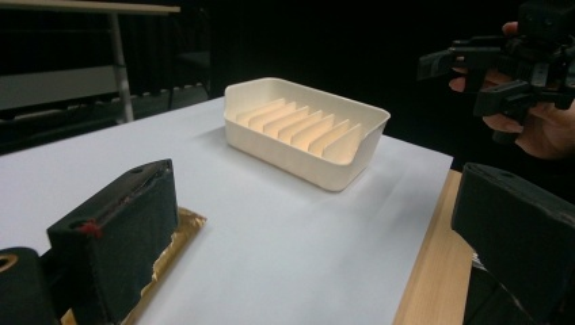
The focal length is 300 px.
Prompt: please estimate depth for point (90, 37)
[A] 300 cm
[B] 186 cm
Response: B

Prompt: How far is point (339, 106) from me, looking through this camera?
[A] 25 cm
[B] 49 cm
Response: B

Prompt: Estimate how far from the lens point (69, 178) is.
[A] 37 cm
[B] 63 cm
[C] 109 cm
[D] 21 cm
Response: A

